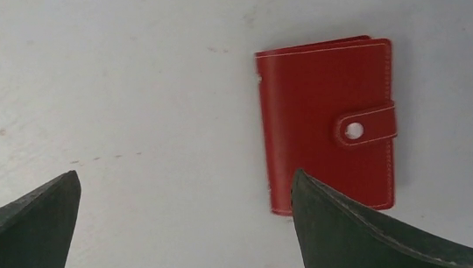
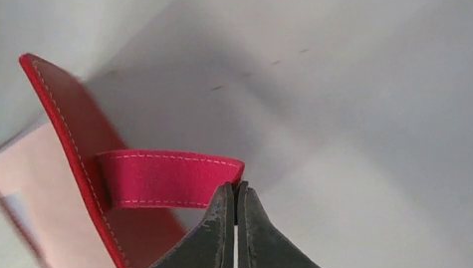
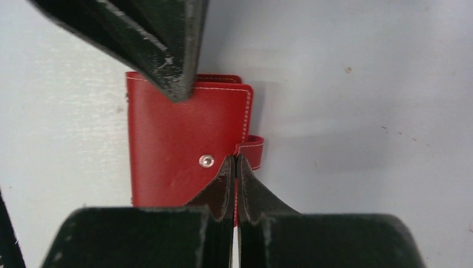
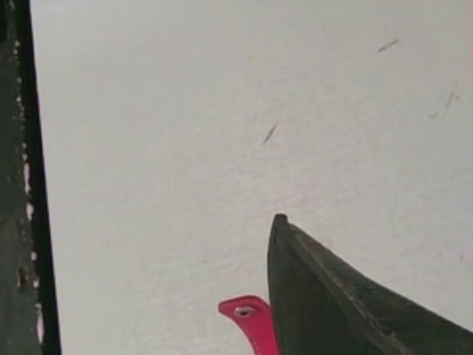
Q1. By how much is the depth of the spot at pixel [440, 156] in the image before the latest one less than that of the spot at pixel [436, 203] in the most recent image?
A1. 9.6 cm

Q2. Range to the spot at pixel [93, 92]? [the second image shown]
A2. approximately 22.9 cm

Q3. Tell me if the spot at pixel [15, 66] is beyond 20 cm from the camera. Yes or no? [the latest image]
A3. yes

